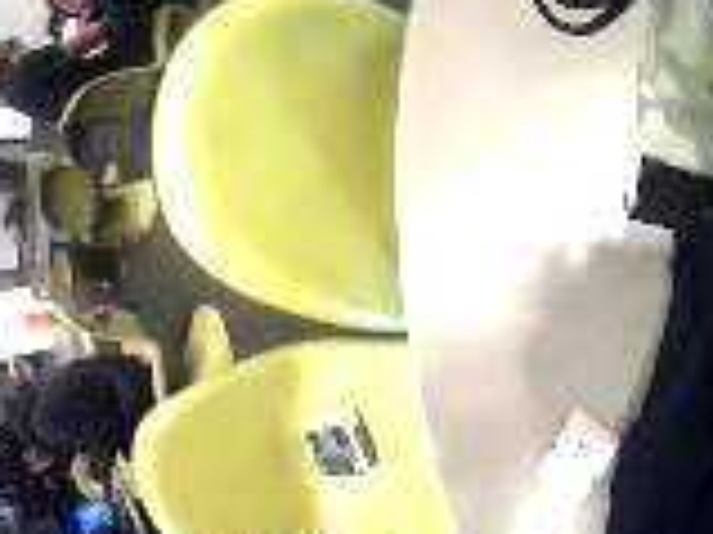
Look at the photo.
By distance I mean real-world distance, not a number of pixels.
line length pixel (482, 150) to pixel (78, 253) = 339.4 centimeters
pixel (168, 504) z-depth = 46.8 centimeters
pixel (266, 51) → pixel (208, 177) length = 16.0 centimeters
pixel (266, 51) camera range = 34.1 centimeters
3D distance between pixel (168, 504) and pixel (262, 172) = 62.2 centimeters
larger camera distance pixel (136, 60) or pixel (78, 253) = pixel (78, 253)
